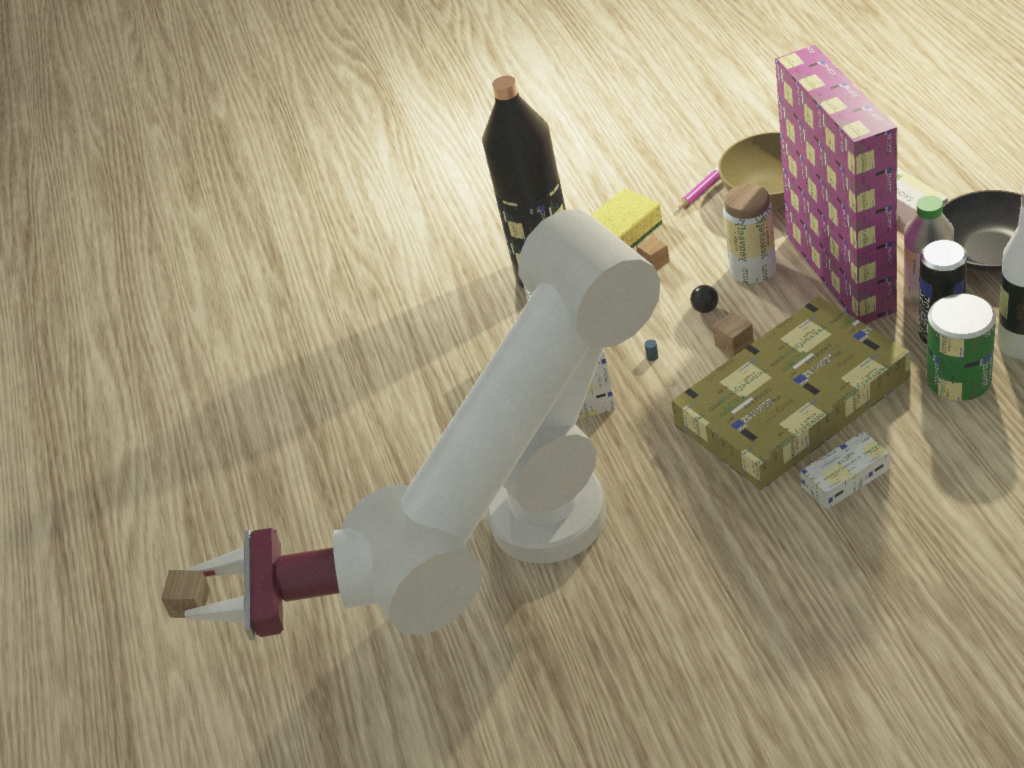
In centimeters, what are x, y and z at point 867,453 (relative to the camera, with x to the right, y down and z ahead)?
(40.1, 7.8, 160.7)

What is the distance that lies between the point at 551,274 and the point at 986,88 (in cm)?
96.9

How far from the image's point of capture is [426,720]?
59.18 inches

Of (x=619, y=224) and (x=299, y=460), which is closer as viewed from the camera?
(x=299, y=460)

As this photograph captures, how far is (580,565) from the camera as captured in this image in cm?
161.0

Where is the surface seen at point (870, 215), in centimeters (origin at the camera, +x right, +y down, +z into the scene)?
(42.2, -19.8, 167.6)

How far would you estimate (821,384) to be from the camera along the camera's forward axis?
1675 mm

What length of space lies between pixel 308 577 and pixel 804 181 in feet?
2.697

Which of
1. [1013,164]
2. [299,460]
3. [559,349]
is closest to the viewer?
[559,349]

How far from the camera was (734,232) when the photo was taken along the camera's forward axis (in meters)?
1.827

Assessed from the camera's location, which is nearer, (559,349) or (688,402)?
(559,349)

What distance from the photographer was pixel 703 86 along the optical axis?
7.307 ft

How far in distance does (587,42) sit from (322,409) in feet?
2.869

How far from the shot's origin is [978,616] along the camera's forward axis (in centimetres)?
146.7

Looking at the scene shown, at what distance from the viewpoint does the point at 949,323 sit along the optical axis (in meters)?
1.615

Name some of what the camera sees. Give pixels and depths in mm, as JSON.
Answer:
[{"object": "cap", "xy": [651, 350], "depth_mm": 1805}, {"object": "block", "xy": [733, 334], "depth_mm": 1775}]

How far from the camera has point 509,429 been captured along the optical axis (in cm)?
141.9

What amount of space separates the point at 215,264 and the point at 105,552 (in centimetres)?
54.3
